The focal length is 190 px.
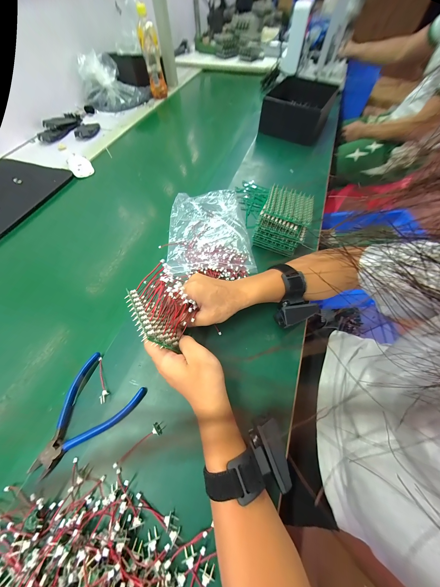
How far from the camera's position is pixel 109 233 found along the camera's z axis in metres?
0.634

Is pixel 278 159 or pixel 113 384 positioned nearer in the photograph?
pixel 113 384

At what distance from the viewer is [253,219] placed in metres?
0.452

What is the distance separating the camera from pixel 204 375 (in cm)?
21.7

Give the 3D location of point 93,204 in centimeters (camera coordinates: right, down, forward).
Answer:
(-38.8, -27.2, 58.0)

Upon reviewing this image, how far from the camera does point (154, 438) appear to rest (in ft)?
0.823

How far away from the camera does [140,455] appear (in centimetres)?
24.2

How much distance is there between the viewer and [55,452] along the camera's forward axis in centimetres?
23.1

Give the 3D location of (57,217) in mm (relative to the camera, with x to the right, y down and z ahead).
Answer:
(-478, -222, 557)

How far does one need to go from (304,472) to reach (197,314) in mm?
382

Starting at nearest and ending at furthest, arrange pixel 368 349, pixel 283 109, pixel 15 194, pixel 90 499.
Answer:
pixel 90 499 < pixel 368 349 < pixel 15 194 < pixel 283 109

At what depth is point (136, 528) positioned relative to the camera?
208mm

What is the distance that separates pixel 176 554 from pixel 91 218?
0.739 m

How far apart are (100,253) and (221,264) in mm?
503

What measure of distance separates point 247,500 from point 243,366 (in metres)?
0.143

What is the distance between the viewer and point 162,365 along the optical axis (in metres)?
0.219

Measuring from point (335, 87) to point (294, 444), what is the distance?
5.170 ft

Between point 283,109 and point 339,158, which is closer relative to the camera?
point 283,109

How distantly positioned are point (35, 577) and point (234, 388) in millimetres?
248

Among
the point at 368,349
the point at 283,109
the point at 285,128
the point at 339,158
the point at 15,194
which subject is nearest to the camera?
the point at 368,349

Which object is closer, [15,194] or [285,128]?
[15,194]

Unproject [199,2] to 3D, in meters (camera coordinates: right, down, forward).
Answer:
(-0.110, -1.523, 0.991)

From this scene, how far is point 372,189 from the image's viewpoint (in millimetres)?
1083
